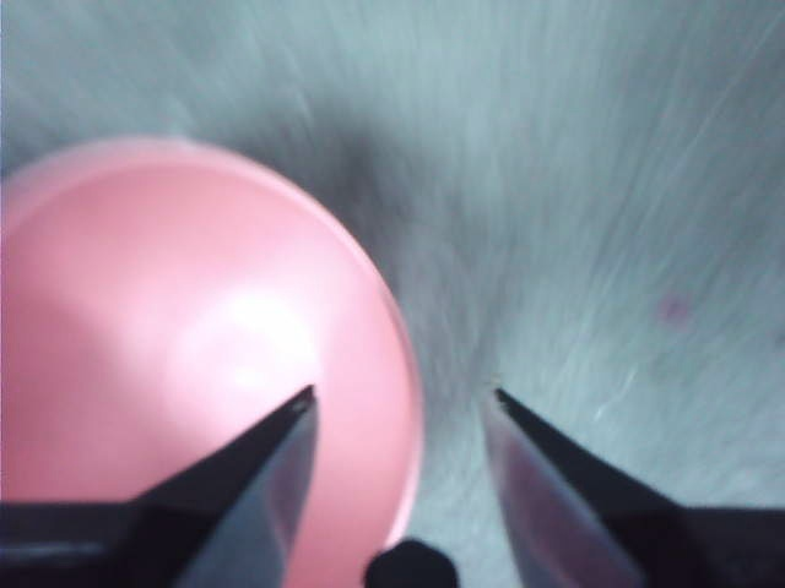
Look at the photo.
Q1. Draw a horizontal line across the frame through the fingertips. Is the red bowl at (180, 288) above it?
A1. Yes.

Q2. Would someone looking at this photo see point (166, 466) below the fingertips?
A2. Yes.

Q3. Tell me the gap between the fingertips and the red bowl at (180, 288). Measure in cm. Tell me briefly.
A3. 12.0 centimetres, roughly.

